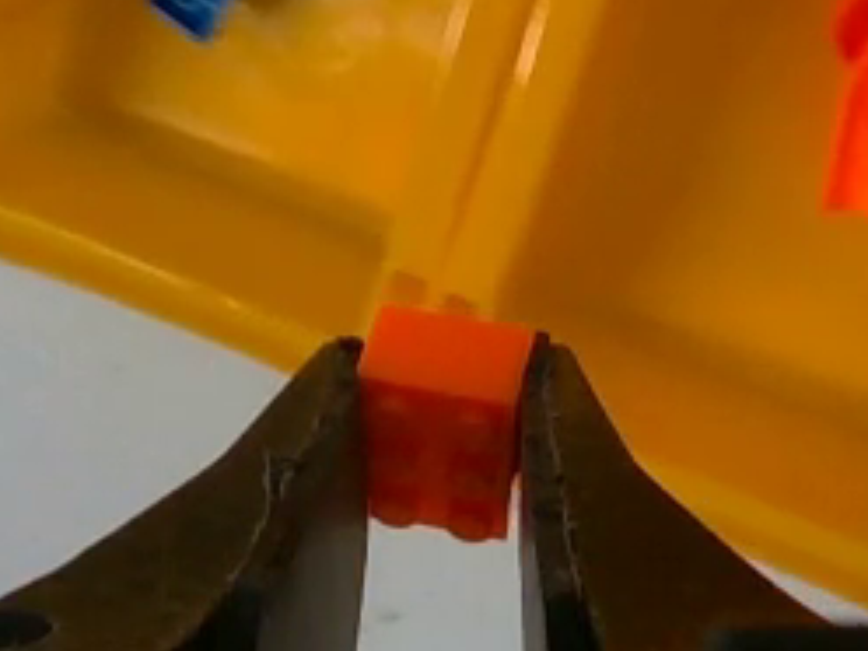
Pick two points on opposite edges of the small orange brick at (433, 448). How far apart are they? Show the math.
Real span ≈ 2.2 cm
Opposite edges: (422, 527), (453, 312)
Span in the image = sqrt((453 - 422)^2 + (527 - 312)^2) = 217 px
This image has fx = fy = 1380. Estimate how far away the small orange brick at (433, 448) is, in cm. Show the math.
Distance from the camera = focal length * real span / span in the image = 1380 * 2.2 / 217 = 14.0 cm
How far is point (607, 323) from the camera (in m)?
0.30
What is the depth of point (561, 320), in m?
0.30
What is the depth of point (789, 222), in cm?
28.8
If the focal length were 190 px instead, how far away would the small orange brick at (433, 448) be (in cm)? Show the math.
Distance from the camera = focal length * real span / span in the image = 190 * 2.2 / 217 = 1.9 cm
